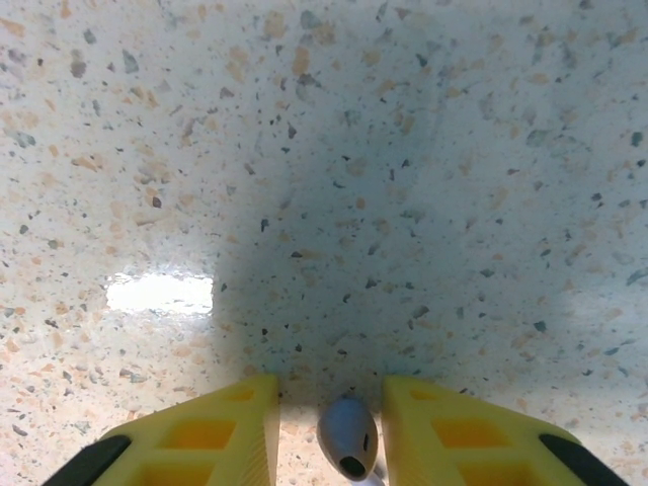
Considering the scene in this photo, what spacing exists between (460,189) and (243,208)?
42 millimetres

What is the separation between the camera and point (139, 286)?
8.5 centimetres

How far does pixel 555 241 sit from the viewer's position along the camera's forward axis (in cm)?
7.7

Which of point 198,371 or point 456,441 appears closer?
point 456,441

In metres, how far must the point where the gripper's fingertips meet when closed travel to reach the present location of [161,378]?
0.040

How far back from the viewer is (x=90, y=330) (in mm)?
90

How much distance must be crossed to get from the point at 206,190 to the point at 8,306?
5.5cm

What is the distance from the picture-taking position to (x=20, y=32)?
0.070 m

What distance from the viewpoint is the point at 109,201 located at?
79 mm

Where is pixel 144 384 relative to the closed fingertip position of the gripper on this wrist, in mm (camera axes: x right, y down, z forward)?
(-45, -2, 1)

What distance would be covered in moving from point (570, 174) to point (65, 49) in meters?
0.095

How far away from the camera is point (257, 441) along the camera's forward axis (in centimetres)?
6.7

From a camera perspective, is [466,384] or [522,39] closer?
[522,39]

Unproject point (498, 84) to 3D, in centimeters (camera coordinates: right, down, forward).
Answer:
(3.0, -2.8, 6.9)

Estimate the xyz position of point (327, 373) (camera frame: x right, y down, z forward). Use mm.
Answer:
(0, 29, 90)

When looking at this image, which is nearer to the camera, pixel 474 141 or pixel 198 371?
pixel 474 141

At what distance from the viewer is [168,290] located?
0.085m

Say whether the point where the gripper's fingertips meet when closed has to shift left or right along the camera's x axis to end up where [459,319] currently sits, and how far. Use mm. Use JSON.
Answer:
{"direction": "right", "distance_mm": 27}

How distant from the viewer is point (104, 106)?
7.3 centimetres

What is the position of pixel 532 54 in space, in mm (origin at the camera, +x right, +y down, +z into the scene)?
(35, -33, 67)

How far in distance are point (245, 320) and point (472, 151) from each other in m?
0.057

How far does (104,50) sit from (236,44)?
0.94 inches

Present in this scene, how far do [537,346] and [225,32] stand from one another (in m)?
0.088

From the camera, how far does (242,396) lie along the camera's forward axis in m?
0.079

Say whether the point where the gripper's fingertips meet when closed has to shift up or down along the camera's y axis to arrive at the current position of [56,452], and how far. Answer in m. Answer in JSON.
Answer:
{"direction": "down", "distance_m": 0.019}
